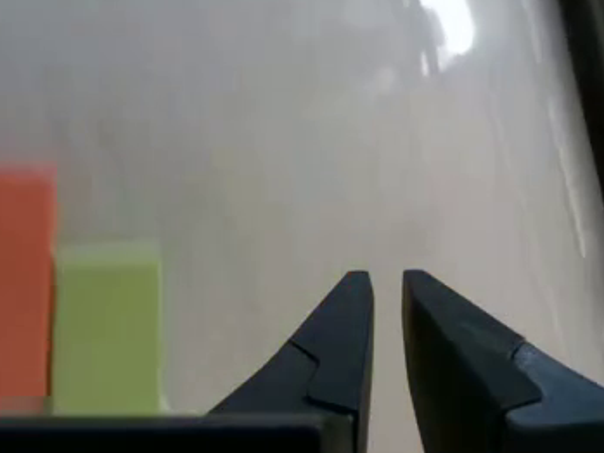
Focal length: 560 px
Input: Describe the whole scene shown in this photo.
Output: A pair of dark gripper jaws reaches in from the bottom over a pale, shiny surface. An orange rectangular object and a light green one sit side by side at the left, and a bright reflection shows near the top. A dark edge runs along the upper right.
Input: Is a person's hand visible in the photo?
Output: No, there is no hand in view.
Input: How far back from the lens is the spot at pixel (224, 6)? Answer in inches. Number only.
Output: 7
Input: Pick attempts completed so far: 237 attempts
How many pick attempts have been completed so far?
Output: 237 attempts
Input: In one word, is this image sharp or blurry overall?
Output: Blurry
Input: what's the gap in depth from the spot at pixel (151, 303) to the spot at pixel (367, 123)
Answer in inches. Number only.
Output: 2
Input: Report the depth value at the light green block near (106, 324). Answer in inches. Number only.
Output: 6
